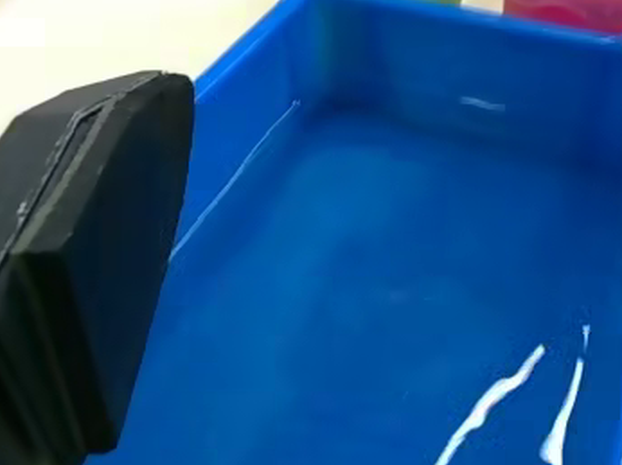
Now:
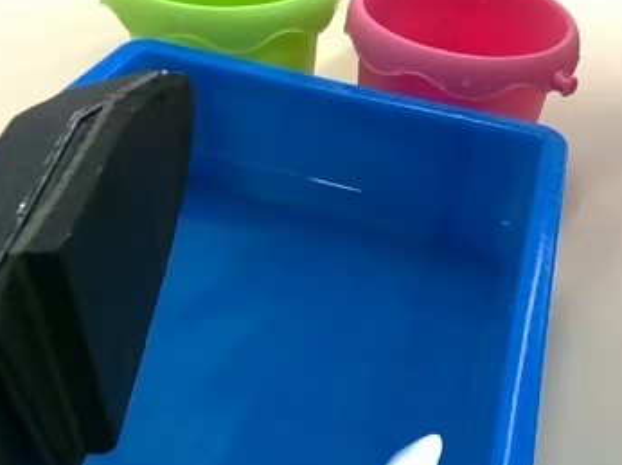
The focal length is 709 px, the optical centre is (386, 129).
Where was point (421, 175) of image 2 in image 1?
[565, 96]
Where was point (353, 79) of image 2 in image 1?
[499, 9]
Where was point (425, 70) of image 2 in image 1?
[568, 0]
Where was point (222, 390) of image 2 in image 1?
[392, 278]
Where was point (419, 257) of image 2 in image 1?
[562, 173]
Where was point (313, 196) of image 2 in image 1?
[464, 118]
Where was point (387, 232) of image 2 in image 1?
[532, 150]
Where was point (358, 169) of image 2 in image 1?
[506, 92]
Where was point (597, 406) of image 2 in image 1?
out of view
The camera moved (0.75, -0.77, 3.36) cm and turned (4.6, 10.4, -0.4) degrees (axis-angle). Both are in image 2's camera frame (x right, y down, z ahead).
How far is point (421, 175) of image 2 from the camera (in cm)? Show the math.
Match in image 1: (565, 96)
Lens distortion: small
Corrected for the turn = (565, 96) rotated by (-4.6, -10.4, 0.4) degrees = (433, 154)
Disparity in y = 154 - 175 = -21 px
Pixels from centre = 154 - 129 = 25 px
Depth = (focal length · move down - pixels from centre · move ahead) / disparity = (709 · (-0.77) - 25 · 3.36) / (-21) = (-545.93 - 84) / (-21) = -629.93 / (-21) = 30.0 cm
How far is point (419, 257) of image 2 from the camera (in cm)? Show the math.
Match in image 1: (562, 173)
Lens distortion: small
Corrected for the turn = (562, 173) rotated by (-4.6, -10.4, 0.4) degrees = (430, 229)
Disparity in y = 229 - 257 = -28 px
Pixels from centre = 229 - 129 = 100 px
Depth = (focal length · move down - pixels from centre · move ahead) / disparity = (709 · (-0.77) - 100 · 3.36) / (-28) = (-545.93 - 336) / (-28) = -881.93 / (-28) = 31.5 cm
